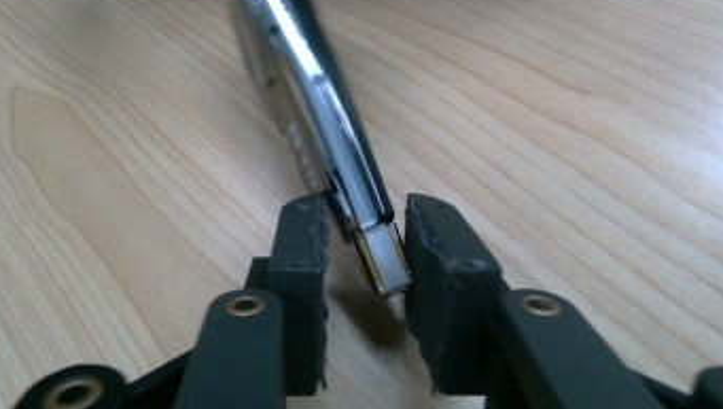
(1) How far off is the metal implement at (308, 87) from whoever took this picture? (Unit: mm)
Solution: 85 mm.
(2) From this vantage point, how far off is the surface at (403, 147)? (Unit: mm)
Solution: 137 mm.
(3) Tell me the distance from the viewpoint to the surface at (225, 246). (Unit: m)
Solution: 0.120 m.
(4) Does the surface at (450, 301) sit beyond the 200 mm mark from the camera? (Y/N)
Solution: N.
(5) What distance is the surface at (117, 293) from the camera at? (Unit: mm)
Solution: 113 mm.
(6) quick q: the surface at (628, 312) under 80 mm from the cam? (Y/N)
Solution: N.
